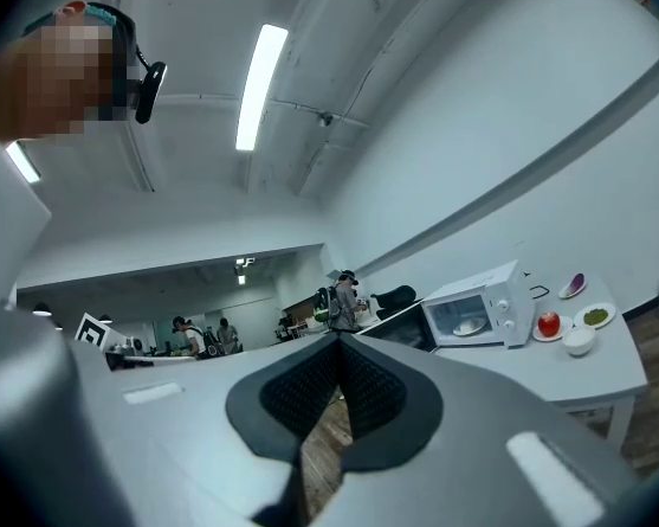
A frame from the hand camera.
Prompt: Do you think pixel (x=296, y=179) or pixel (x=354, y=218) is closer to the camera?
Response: Pixel (x=354, y=218)

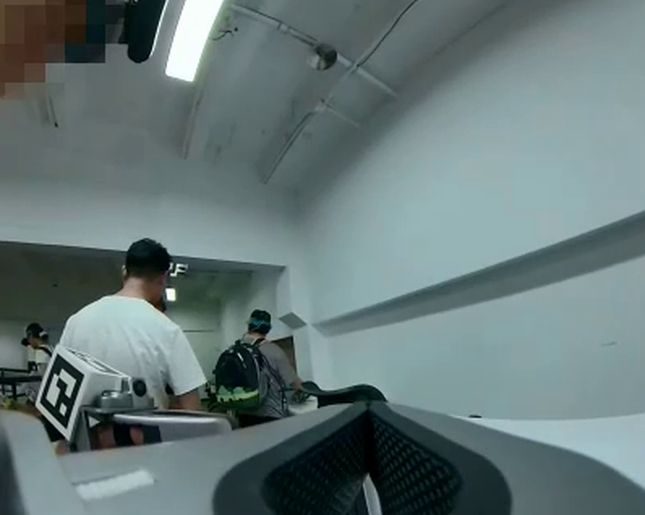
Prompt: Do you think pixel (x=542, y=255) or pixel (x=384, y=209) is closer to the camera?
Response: Pixel (x=542, y=255)

